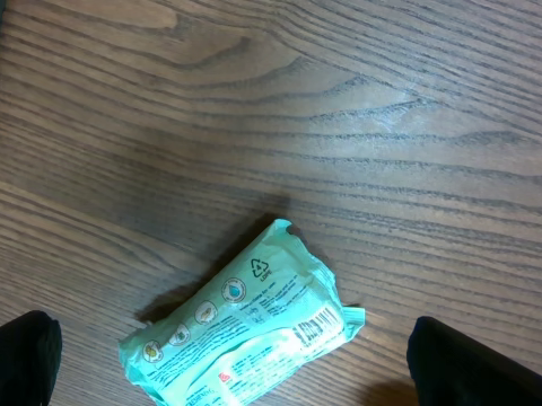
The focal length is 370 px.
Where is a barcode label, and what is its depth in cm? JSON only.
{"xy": [322, 327], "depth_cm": 19.7}
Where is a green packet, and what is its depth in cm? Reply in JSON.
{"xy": [264, 319], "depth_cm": 19.3}
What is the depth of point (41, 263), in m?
0.228
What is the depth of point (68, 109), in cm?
20.7
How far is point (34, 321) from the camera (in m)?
0.088
